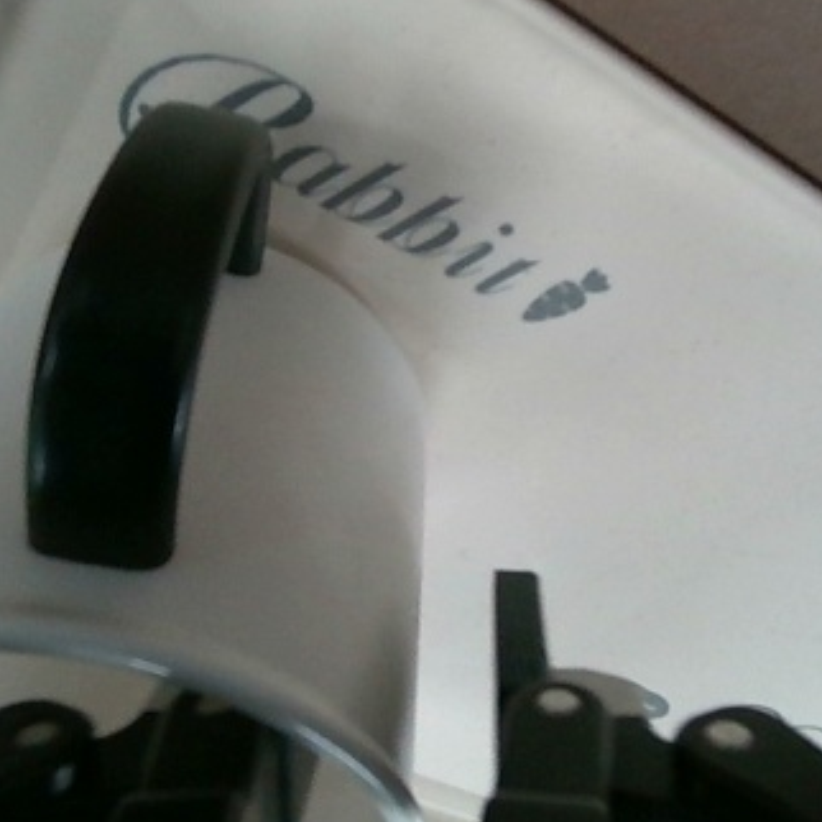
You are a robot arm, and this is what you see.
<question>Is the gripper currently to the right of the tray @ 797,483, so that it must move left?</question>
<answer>Nope</answer>
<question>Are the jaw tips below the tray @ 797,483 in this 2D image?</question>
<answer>Yep</answer>
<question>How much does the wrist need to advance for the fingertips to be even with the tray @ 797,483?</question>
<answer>4.3cm</answer>
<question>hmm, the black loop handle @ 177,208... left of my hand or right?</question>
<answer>Left</answer>
